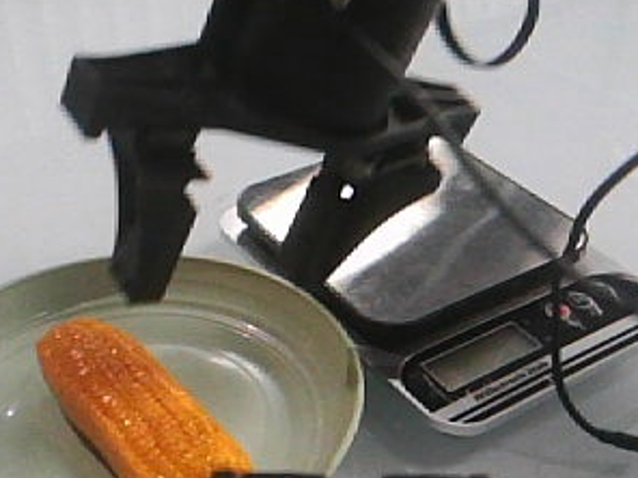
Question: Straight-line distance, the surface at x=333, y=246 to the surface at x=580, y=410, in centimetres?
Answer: About 14.1 centimetres

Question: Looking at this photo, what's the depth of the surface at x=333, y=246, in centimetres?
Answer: About 41.6 centimetres

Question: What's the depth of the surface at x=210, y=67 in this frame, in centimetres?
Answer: About 35.4 centimetres

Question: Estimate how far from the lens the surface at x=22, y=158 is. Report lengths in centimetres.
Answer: About 66.3 centimetres

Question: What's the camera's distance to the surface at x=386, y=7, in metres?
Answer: About 0.343 metres

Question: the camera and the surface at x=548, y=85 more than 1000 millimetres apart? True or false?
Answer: False

